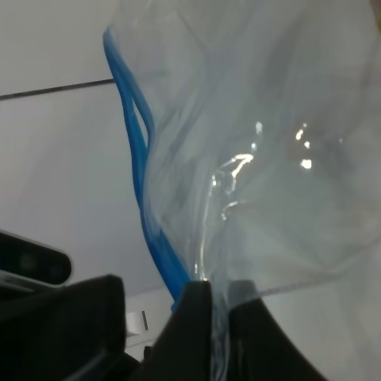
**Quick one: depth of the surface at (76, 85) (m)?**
Roughly 0.650 meters.

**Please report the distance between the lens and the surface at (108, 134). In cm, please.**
Roughly 67.5 centimeters from the viewpoint.

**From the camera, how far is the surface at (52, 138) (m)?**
0.670 meters from the camera.

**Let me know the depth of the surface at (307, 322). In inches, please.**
Roughly 17.4 inches from the viewpoint.

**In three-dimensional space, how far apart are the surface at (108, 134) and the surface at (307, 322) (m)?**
They're about 0.380 meters apart.

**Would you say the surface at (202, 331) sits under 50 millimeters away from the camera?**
No.

